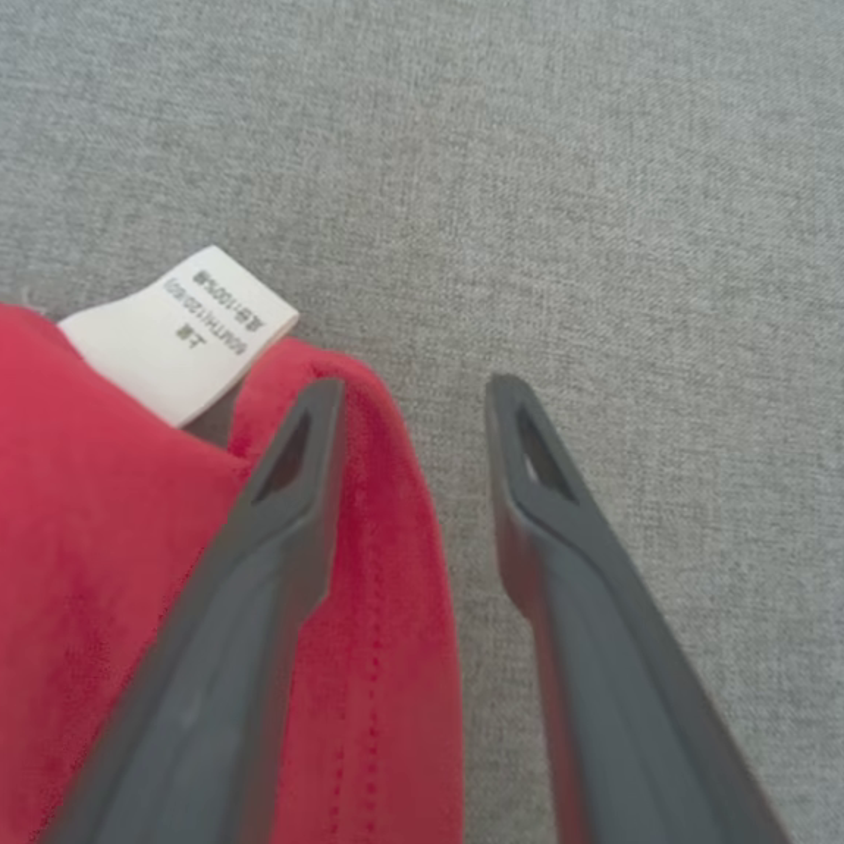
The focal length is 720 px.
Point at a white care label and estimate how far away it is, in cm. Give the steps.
Position in the image: (175, 341)
Endpoints: (116, 385), (237, 264)
Size in the image = √((237 - 116)² + (385 - 264)²) = 171 px
Physical size ≈ 2.9 cm
Distance from the camera = focal length · physical size / size in the image = 720 · 2.9 / 171 = 12.2 cm
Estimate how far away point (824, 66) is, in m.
0.173
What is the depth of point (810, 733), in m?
0.131
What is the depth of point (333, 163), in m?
0.140
